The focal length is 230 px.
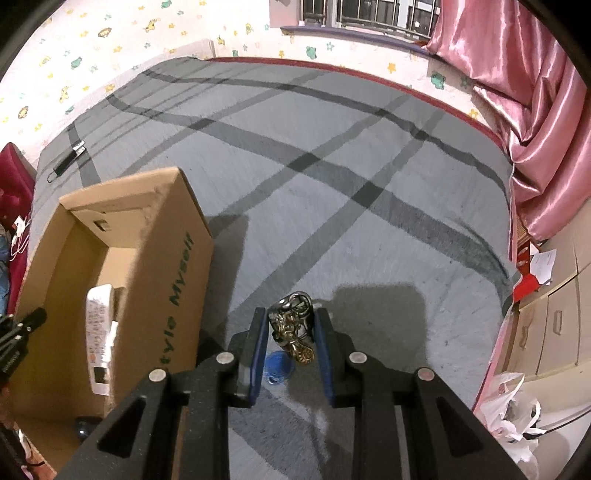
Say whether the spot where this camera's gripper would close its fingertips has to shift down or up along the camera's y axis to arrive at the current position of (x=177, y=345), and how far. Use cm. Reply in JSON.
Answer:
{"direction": "down", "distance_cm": 3.6}

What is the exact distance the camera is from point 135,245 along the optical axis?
10.13 inches

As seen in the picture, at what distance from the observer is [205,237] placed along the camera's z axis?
0.229m

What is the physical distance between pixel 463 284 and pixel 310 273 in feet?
0.618

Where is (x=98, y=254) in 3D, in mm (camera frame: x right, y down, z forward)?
(-293, -2, 252)

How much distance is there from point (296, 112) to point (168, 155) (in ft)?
0.989

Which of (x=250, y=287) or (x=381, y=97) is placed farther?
(x=381, y=97)

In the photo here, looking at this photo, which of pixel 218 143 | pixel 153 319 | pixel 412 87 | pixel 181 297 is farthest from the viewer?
pixel 412 87

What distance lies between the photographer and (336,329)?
210 mm

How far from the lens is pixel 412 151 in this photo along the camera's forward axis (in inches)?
14.55

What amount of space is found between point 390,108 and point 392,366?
1.937 feet

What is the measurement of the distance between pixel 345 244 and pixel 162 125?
600 millimetres

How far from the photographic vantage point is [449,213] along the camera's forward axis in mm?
278

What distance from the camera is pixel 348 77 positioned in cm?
57.7

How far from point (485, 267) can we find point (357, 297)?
7.64 inches

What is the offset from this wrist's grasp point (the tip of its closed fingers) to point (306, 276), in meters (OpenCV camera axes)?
(0.015, -0.015, 0.113)

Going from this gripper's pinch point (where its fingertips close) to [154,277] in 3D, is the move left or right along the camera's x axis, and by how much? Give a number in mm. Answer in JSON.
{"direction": "left", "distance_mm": 95}

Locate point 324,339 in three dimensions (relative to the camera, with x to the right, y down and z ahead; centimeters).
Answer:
(1.3, 3.4, 8.8)

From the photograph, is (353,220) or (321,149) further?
(321,149)

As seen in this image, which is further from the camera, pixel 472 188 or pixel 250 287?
pixel 472 188

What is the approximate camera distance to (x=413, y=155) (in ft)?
1.187

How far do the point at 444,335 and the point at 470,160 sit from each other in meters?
0.412

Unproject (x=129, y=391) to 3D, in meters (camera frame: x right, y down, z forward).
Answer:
(-0.096, 0.080, 0.091)

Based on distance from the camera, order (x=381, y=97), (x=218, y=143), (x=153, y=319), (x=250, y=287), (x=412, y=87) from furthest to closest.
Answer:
(x=412, y=87) → (x=381, y=97) → (x=218, y=143) → (x=250, y=287) → (x=153, y=319)

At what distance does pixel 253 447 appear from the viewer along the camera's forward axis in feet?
0.483

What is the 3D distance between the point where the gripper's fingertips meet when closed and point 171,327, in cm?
9.8

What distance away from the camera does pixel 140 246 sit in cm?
12.4
